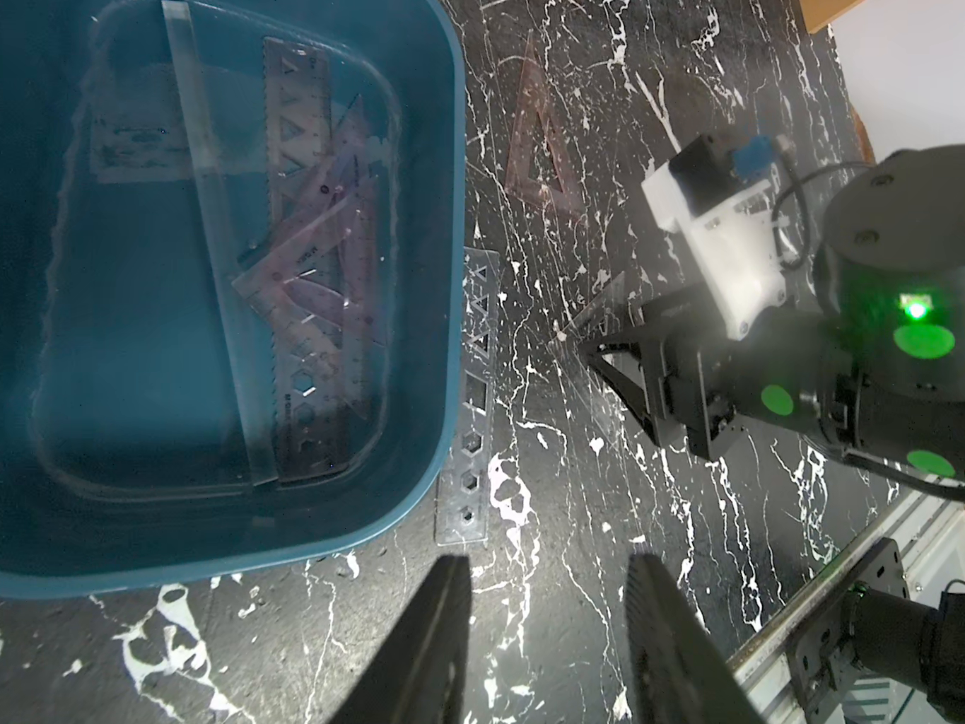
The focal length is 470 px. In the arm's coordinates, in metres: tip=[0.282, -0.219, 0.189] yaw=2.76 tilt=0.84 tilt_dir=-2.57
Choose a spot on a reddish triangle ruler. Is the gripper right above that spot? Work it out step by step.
Reddish triangle ruler: pixel (536, 140)
Where the gripper would land: (389, 491)
Error right in the image ≈ 0.103 m
Error up in the image ≈ 0.203 m
Image right, in the arm's axes = (cos(yaw), sin(yaw)) = (cos(2.76), sin(2.76)) = (-0.928, 0.372)
Image up, in the arm's axes = (-sin(yaw), cos(yaw)) = (-0.372, -0.928)
Move = error right × image right + error up × image up = 0.103 × (-0.928, 0.372) + 0.203 × (-0.372, -0.928) = (-0.171, -0.150) m
Goal = tip + move = (0.282, -0.219) + (-0.171, -0.150) = (0.111, -0.369) m
Distance to move = √((-0.171)² + (-0.150)²) = 0.227 m
Lined up (within 0.02 m)? 0.227 ≥ 0.02, so no
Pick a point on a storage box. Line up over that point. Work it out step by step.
Storage box: pixel (361, 515)
Where the gripper would land: (389, 491)
Error right in the image ≈ -0.010 m
Error up in the image ≈ -0.008 m
Image right, in the arm's axes = (cos(yaw), sin(yaw)) = (cos(2.76), sin(2.76)) = (-0.928, 0.372)
Image up, in the arm's axes = (-sin(yaw), cos(yaw)) = (-0.372, -0.928)
Move = error right × image right + error up × image up = -0.010 × (-0.928, 0.372) + (-0.008) × (-0.372, -0.928) = (0.012, 0.004) m
Goal = tip + move = (0.282, -0.219) + (0.012, 0.004) = (0.294, -0.215) m
Distance to move = √(0.012² + 0.004²) = 0.013 m
Lined up already (within 0.02 m)? 0.013 < 0.02, so yes
